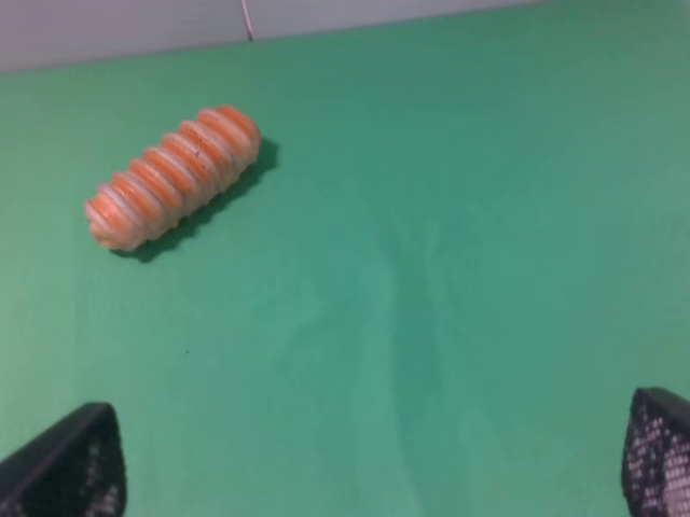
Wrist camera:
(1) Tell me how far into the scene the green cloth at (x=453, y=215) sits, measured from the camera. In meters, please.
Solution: Around 0.485 meters.
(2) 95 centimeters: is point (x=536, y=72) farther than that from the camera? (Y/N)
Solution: N
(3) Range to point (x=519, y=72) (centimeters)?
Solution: Close to 59.3 centimeters.
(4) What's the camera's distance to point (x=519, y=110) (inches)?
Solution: That's 22.0 inches.
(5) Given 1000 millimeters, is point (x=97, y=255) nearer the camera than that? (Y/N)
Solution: Y
